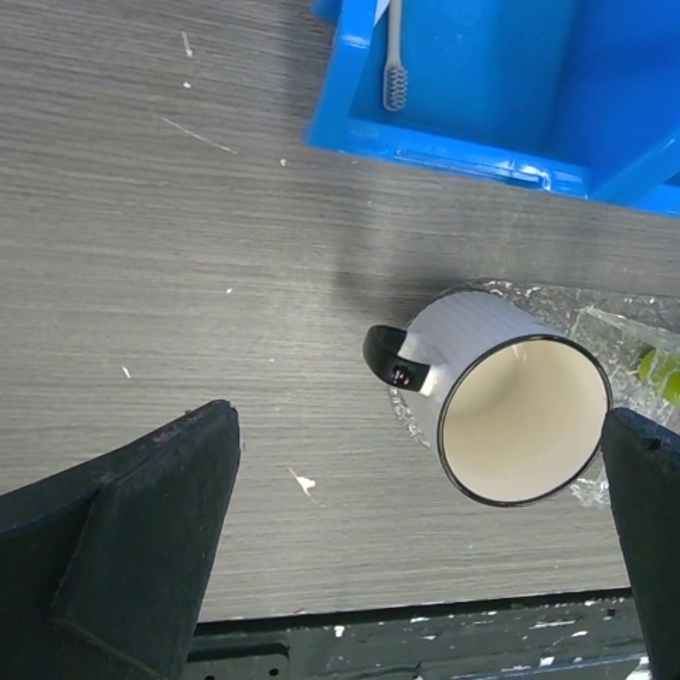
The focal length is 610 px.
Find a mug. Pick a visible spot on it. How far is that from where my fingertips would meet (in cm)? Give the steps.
Where the fingertips would meet: pixel (418, 417), depth ≈ 14.9 cm
Mug: pixel (502, 381), depth ≈ 38.2 cm
Forward = object depth − fingertip depth = 38.2 − 14.9 = 23.3 cm
Right of the fingertips ≈ 4.8 cm
Down from the fingertips ≈ 0.6 cm
Straight-line distance = √(forward² + right² + down²) = √(23.3² + 4.8² + 0.6²) = 23.8 cm
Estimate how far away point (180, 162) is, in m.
0.30
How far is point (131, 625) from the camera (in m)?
0.10
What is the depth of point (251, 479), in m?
0.36
